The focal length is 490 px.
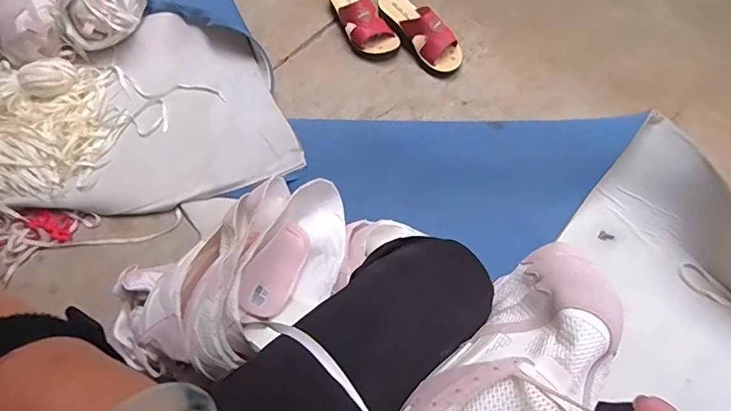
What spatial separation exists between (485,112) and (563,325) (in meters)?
0.665

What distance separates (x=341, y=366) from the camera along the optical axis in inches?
14.37

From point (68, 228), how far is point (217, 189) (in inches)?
10.76

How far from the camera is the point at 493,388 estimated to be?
1.108ft

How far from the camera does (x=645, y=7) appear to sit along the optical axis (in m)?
1.012

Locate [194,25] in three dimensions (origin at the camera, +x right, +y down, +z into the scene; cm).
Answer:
(-35.3, -37.1, 101.9)

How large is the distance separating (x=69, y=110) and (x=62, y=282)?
0.339m

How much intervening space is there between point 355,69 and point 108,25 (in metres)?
0.494

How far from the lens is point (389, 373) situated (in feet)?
1.209

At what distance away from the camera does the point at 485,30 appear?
1.038 m

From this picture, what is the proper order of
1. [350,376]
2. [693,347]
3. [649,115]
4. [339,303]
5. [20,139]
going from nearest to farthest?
[350,376], [339,303], [693,347], [649,115], [20,139]

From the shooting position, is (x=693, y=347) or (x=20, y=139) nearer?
(x=693, y=347)

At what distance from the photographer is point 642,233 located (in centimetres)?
80.4

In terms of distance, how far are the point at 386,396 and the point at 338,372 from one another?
1.62 inches

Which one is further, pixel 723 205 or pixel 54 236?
pixel 54 236

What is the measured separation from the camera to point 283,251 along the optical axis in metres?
0.616

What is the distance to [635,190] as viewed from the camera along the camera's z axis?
2.671 feet

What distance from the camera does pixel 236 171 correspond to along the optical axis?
0.907 m

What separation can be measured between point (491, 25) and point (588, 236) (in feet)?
1.655

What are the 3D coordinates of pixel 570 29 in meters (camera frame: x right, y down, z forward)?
(0.415, -0.355, 0.973)

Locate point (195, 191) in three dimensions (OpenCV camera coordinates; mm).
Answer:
(-312, -25, 903)

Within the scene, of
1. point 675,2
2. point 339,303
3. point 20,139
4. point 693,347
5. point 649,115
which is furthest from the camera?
point 675,2

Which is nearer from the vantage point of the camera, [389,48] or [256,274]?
[256,274]
